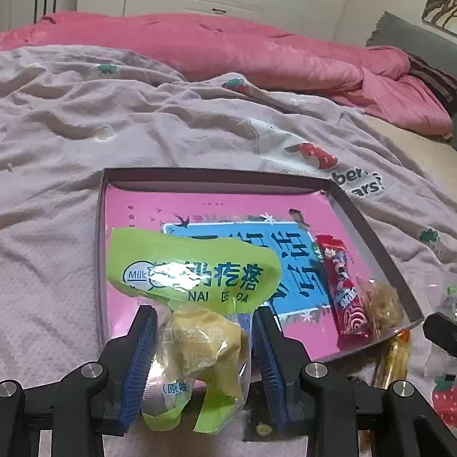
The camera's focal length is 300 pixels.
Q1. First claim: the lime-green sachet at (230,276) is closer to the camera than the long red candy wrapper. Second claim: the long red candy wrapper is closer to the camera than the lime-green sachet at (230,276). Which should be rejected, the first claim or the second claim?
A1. the second claim

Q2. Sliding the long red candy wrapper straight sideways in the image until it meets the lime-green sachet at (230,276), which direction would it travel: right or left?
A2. left

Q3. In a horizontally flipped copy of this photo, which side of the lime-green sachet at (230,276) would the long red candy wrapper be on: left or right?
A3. left

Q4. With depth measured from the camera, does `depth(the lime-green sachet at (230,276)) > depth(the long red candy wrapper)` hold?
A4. no

